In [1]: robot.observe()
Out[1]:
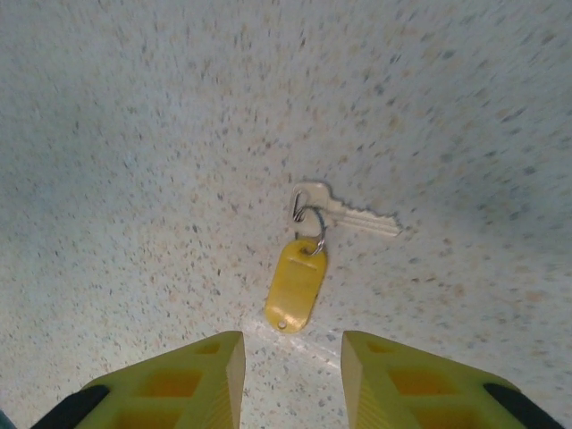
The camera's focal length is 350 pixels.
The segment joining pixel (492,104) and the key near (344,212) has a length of 2.8 inches.
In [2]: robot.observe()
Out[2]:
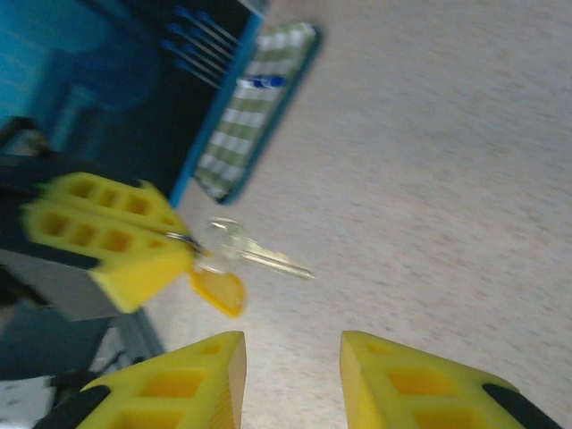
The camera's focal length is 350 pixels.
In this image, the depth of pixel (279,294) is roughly 15.8 inches.
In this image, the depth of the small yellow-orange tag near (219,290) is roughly 6.6 inches.
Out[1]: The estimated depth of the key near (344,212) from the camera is 6.2 inches.
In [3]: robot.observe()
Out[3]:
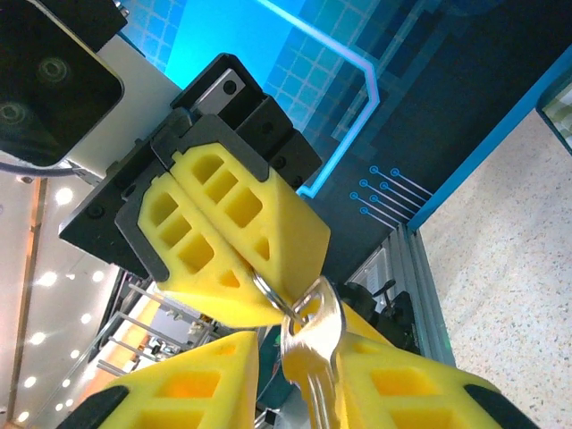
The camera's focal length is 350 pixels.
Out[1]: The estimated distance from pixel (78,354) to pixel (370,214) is 10.2 inches.
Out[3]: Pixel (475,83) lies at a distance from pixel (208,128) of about 25.6 inches.
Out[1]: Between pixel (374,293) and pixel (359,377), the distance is 3.4 inches.
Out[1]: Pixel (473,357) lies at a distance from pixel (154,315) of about 7.2 inches.
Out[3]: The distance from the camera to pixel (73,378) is 186.1 inches.
